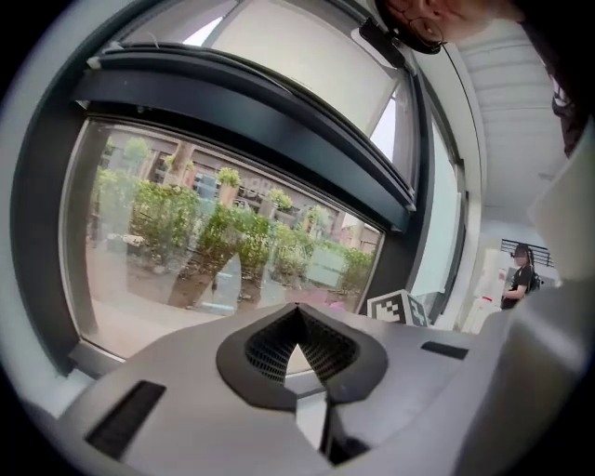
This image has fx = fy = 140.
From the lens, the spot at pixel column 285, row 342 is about 8.6 cm away.
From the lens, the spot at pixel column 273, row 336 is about 7.5 cm away.
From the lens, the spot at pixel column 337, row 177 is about 22.6 cm away.
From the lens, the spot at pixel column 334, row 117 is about 18.5 cm away.
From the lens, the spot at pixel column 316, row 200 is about 31.2 cm away.
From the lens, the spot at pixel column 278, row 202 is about 28.5 cm away.
